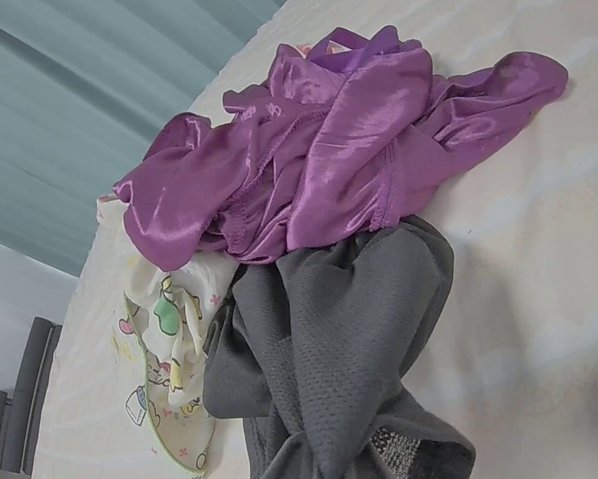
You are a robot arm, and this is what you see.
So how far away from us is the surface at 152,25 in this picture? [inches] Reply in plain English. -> I'd estimate 45.3 in.
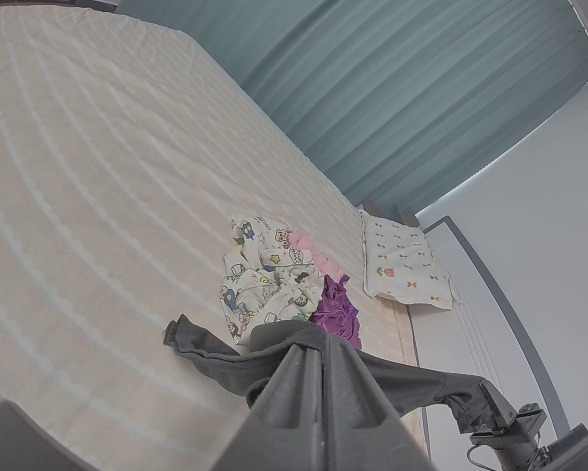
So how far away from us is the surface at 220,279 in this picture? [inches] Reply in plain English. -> I'd estimate 18.0 in.
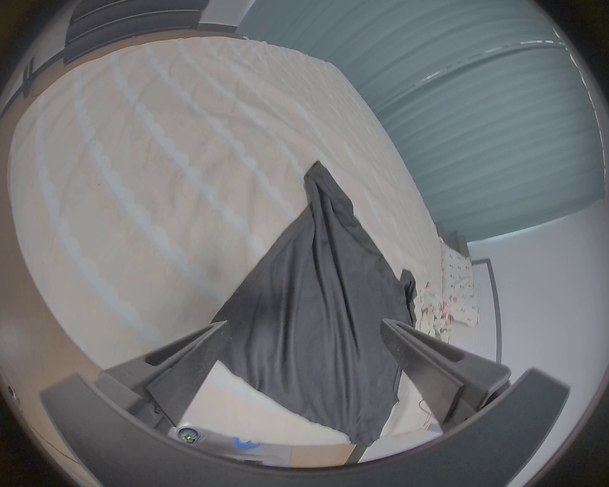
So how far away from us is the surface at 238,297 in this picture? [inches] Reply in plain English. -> I'd estimate 6.5 in.
